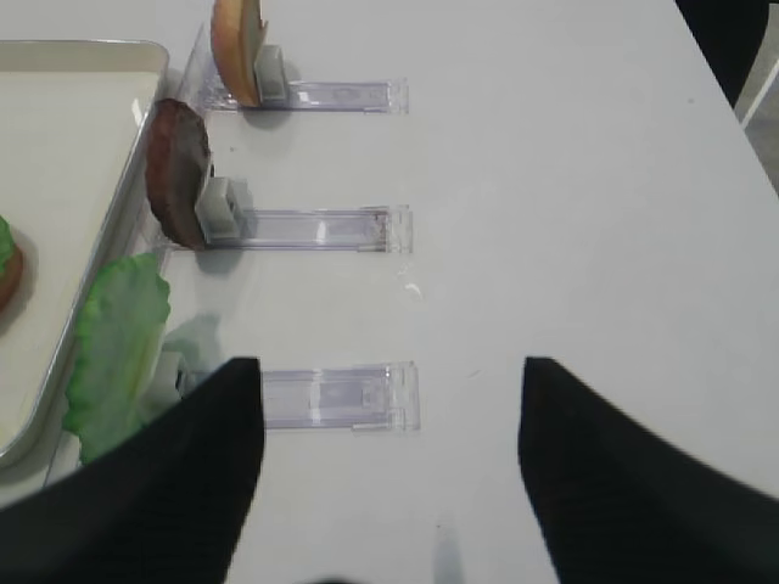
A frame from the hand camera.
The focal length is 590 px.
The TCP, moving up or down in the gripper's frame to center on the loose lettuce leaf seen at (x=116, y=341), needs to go 60 millimetres down.
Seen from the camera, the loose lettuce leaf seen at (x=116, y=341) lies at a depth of 271 millimetres.
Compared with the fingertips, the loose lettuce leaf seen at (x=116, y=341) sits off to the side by 124 millimetres to the left.
